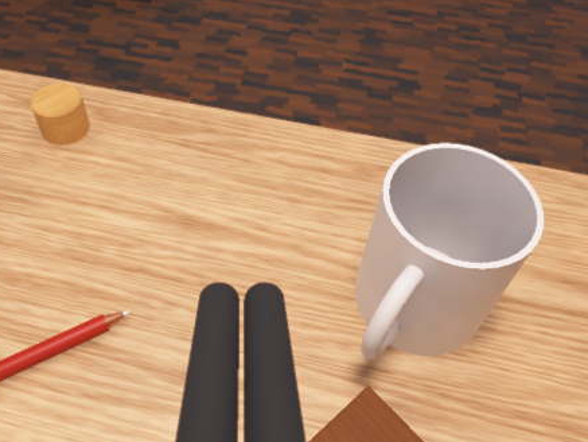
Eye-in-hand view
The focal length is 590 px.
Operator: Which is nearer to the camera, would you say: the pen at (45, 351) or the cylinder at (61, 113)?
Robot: Pretty sure it's the pen.
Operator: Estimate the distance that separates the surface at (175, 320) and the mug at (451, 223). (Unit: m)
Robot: Approximately 0.183 m.
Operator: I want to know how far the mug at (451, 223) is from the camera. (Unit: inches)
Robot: Looks like 14.8 in.
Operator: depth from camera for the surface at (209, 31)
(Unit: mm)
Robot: Roughly 1789 mm from the viewpoint.
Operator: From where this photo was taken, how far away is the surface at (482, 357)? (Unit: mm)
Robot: Looks like 363 mm.
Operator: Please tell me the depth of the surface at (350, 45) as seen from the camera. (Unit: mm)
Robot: 1790 mm, roughly.
